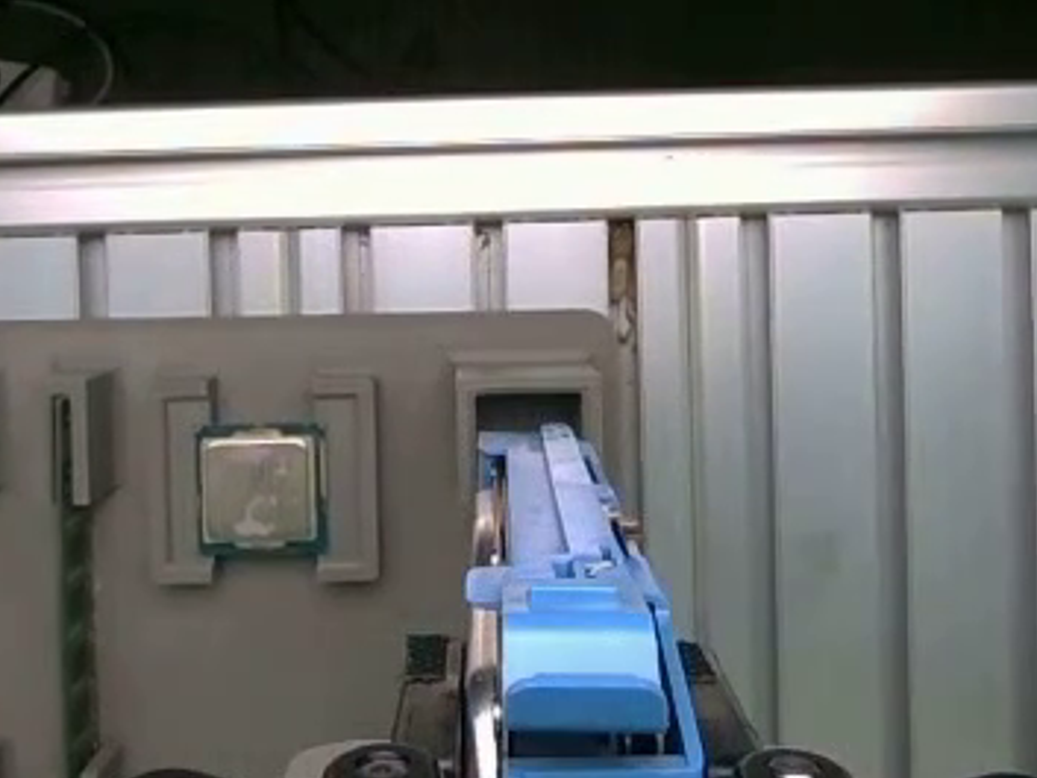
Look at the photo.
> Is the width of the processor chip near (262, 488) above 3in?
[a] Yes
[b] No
b
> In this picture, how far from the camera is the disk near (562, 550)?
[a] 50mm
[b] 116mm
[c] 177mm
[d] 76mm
c
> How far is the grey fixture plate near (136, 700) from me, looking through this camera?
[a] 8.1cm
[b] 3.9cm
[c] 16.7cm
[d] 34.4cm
d
